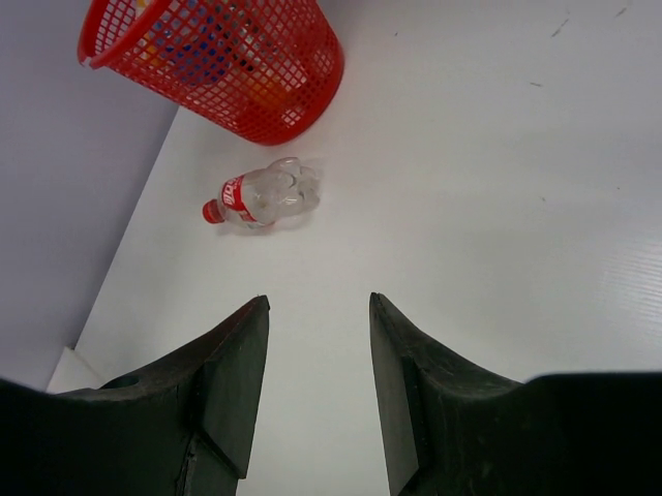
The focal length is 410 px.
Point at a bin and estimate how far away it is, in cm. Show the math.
Location: (279, 78)
Edge pixels: (117, 72), (342, 72)
Size in pixels = 342 − 117 = 225 px
Actual size ≈ 24.5 cm
Depth = focal length × actual size / size in pixels = 410 × 24.5 / 225 = 44.6 cm
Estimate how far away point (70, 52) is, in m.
0.65
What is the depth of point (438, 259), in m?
0.34
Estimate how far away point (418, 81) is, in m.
0.42
